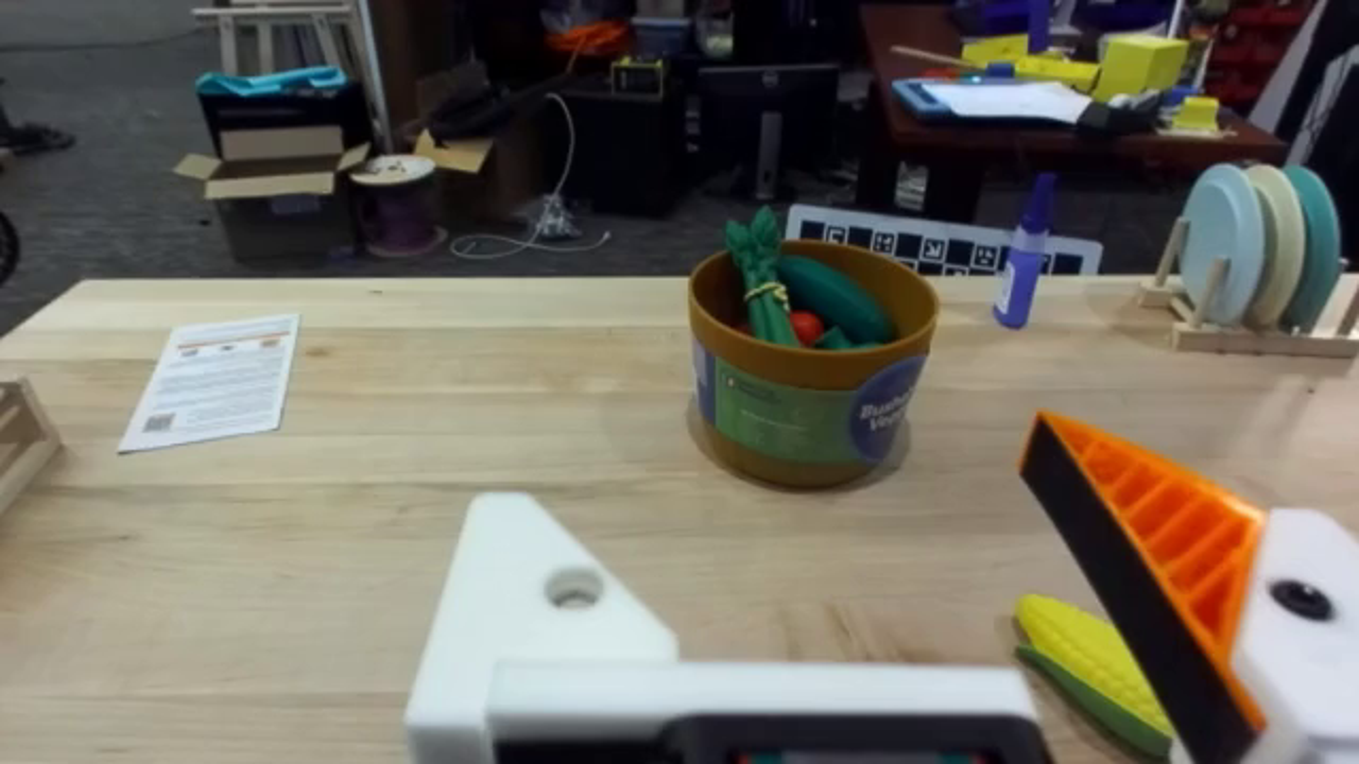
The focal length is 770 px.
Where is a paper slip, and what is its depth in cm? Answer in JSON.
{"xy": [215, 393], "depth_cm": 54.2}
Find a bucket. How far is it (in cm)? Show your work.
Position in the image: (799, 406)
Edges: (695, 365), (922, 365)
Size in pixels = 922 - 695 = 227 px
Actual size ≈ 12.3 cm
Distance = focal length * actual size / size in pixels = 770 * 12.3 / 227 = 41.7 cm
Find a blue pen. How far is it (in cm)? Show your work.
Position in the image: (1022, 274)
Edges: (1008, 325), (1048, 173)
Size in pixels = sqrt((1048 - 1008)^2 + (325 - 173)^2) = 157 px
Actual size ≈ 11.6 cm
Distance = focal length * actual size / size in pixels = 770 * 11.6 / 157 = 56.9 cm
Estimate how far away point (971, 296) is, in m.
0.650
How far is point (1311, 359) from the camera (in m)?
0.564
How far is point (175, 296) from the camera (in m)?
0.665
